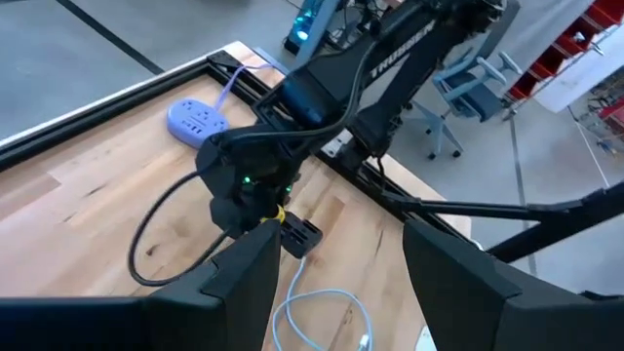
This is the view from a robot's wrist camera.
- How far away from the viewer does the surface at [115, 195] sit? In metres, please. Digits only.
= 0.441
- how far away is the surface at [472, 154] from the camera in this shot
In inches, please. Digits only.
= 110.8
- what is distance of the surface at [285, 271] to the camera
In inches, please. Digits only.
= 19.4
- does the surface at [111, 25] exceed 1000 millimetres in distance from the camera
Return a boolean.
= true
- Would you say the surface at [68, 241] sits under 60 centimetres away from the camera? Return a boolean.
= true
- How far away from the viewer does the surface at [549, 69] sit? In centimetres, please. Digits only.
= 326.9
